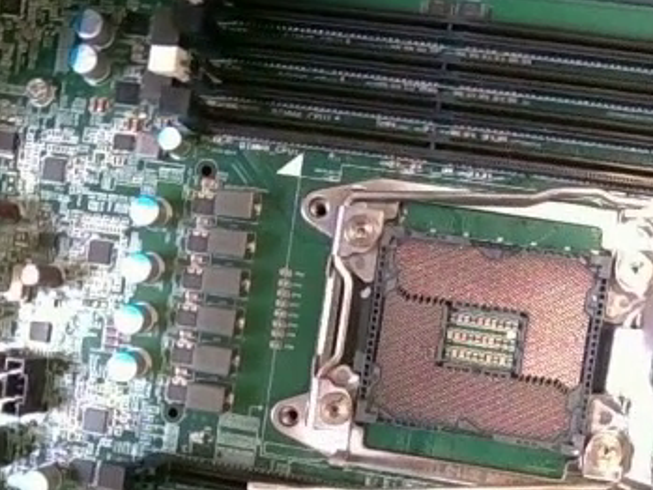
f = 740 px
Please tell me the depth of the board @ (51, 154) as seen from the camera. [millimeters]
212 millimeters.

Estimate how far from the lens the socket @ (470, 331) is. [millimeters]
190 millimeters.

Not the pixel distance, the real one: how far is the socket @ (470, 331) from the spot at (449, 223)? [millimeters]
29 millimeters.

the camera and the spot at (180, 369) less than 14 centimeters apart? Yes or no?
No.

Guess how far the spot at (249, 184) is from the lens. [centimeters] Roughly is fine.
20 centimeters.

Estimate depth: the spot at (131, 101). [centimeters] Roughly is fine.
21 centimeters.

